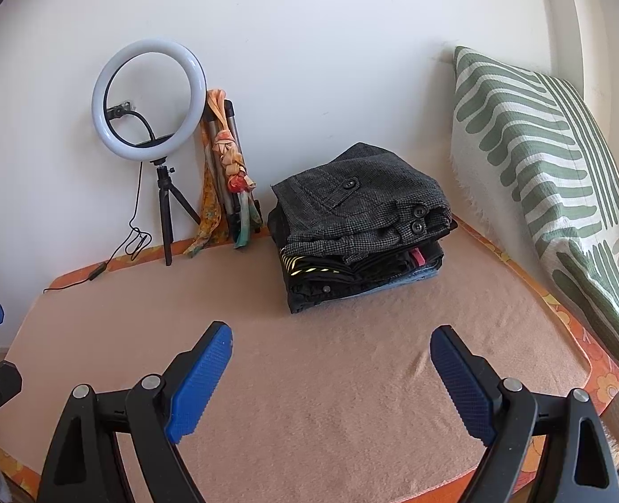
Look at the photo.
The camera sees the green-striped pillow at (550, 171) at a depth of 374 mm.
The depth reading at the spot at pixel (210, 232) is 581 mm.
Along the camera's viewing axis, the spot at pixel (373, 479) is 179 mm out.
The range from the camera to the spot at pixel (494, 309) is 322 mm.
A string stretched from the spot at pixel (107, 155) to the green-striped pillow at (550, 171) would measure 969 mm.
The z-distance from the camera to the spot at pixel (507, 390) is 59 mm.
